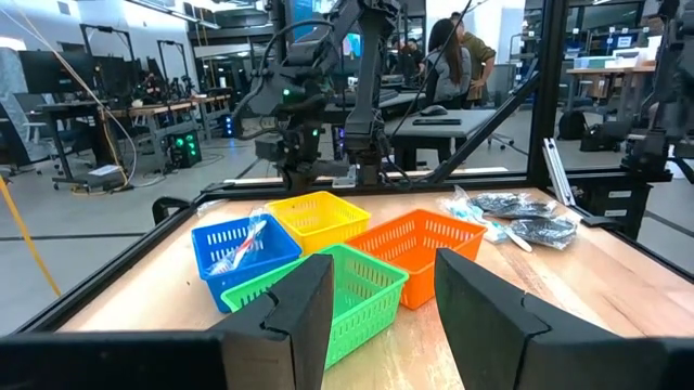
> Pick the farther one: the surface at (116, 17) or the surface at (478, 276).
surface at (116, 17)
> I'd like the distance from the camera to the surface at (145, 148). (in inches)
140.5
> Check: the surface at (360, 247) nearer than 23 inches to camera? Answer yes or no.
yes
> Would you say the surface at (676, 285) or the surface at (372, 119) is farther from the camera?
surface at (372, 119)
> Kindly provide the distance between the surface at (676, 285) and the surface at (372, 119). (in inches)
20.6
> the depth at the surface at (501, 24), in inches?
140.4
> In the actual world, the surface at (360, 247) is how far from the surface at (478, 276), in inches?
14.5
